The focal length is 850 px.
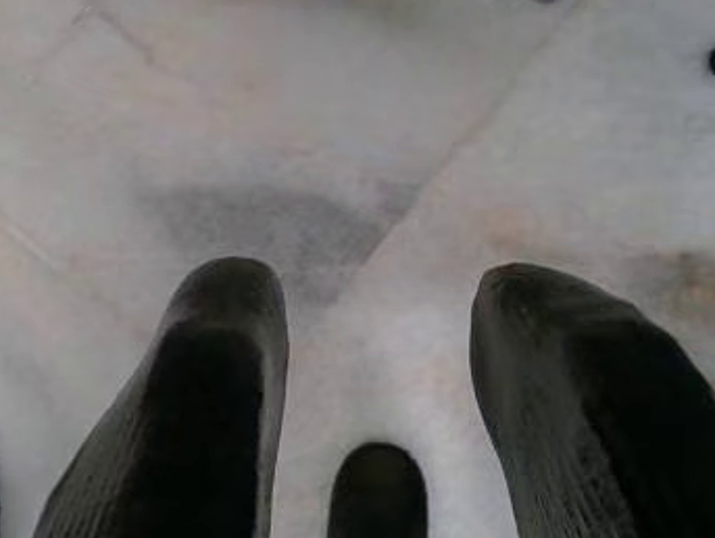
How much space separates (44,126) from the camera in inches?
26.88

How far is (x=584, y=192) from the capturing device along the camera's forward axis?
67.9 centimetres

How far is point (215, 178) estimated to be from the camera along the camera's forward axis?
2.223 ft

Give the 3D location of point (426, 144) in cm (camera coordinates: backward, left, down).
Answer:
(-68.1, -5.4, -9.9)

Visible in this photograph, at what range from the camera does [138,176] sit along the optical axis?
26.67 inches

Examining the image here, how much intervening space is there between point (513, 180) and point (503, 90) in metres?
0.07

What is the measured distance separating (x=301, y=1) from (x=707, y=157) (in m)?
0.34

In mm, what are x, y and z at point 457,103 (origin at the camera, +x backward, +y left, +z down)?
(-684, -79, -132)

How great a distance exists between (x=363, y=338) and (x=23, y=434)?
28.2 cm

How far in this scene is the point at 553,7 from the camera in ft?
2.27

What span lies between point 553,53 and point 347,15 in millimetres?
168

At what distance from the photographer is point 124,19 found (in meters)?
0.69

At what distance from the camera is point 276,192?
67.6cm

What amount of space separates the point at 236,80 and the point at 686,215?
0.37 meters

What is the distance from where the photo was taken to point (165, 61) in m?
0.69

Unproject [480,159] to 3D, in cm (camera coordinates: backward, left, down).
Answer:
(-68.0, -9.6, -8.6)

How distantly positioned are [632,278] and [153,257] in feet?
1.23

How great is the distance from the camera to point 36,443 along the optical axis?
651 mm
